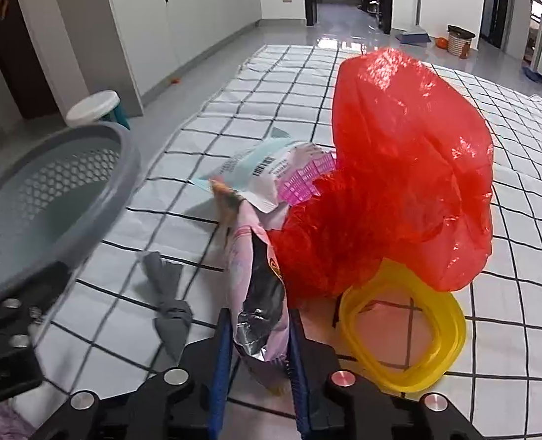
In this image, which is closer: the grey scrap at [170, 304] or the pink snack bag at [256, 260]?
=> The pink snack bag.
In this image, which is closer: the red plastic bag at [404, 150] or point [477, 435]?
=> Point [477, 435].
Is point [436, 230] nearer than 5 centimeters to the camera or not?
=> No.
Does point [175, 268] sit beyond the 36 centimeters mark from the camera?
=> No.
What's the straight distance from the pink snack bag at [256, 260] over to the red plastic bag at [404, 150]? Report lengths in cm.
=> About 6.9 centimeters.
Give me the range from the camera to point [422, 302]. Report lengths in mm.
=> About 167 millimeters.
